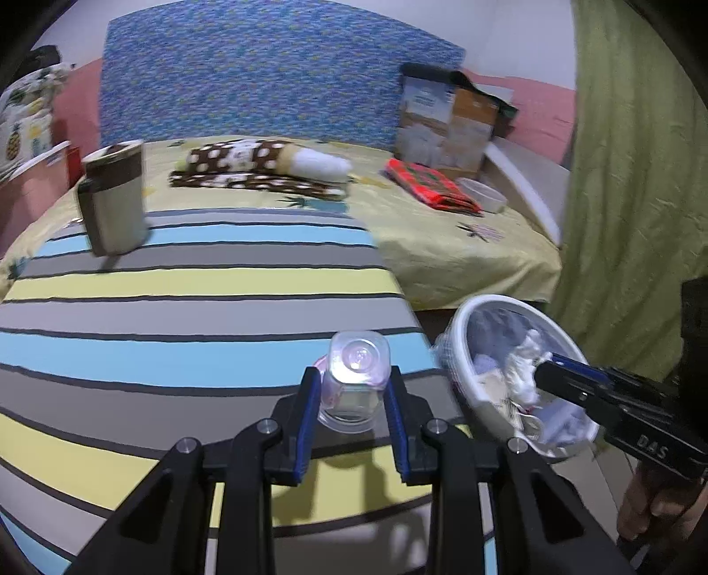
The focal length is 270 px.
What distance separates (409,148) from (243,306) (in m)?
1.304

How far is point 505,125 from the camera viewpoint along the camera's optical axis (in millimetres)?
1026

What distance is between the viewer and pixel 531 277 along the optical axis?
75.3 centimetres

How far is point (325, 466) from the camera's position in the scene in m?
0.156

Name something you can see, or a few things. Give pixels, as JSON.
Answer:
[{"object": "clear cup", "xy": [354, 381]}]

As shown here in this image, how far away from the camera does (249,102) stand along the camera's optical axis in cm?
96.8

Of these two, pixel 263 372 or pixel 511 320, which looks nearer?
pixel 263 372

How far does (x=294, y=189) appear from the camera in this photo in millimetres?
654

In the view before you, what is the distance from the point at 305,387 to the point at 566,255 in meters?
1.049

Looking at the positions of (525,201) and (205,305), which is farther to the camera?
(525,201)

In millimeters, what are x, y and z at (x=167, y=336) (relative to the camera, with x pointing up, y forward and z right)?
(-27, 198, -159)

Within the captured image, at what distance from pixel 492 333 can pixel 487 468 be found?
1.166 feet

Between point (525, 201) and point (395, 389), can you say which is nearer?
point (395, 389)

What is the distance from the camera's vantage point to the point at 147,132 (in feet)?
2.795

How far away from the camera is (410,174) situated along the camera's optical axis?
0.884 m

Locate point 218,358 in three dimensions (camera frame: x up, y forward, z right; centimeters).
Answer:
(-4.2, 19.8, -10.5)

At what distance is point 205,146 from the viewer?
0.615 metres

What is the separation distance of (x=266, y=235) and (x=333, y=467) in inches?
11.47
